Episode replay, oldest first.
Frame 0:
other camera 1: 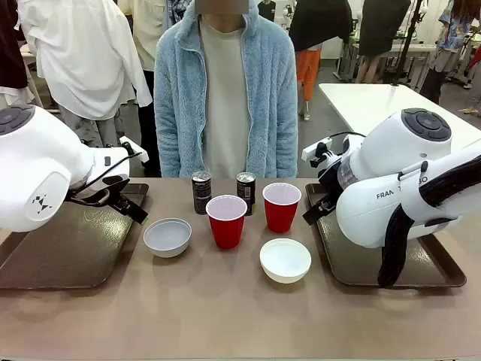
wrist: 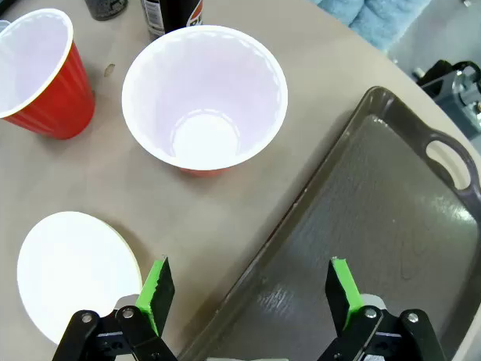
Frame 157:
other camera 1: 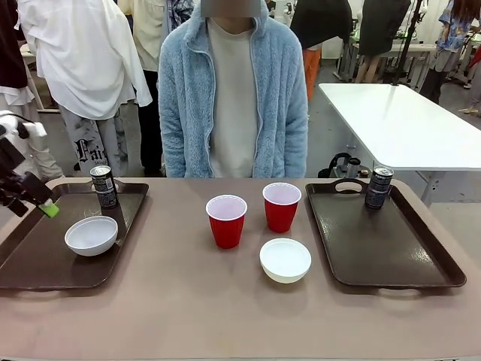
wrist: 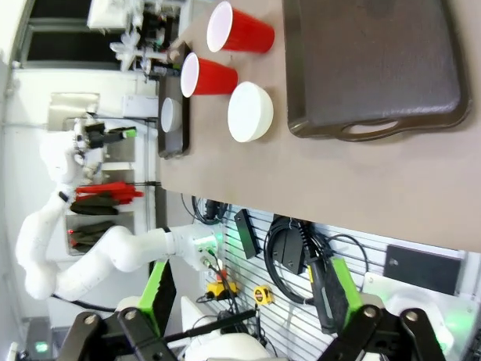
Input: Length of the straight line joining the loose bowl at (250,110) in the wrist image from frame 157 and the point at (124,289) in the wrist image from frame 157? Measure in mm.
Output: Close to 4142 millimeters.
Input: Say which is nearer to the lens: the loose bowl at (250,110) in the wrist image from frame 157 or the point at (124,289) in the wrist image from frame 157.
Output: I'd say the loose bowl at (250,110) in the wrist image from frame 157.
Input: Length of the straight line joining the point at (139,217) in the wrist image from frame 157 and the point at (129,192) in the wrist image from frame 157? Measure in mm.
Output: Roughly 467 millimeters in a straight line.
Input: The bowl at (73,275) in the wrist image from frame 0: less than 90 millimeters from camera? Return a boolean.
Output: False
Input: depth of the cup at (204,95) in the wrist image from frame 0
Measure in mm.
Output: Looks like 233 millimeters.
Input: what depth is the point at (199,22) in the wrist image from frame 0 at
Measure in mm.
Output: Its depth is about 229 millimeters.
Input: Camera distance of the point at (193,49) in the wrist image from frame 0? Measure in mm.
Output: Its depth is about 171 millimeters.
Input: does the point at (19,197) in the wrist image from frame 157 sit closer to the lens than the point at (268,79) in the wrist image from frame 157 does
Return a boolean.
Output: False
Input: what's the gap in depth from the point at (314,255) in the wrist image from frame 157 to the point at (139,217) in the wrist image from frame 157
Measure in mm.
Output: by 3557 millimeters
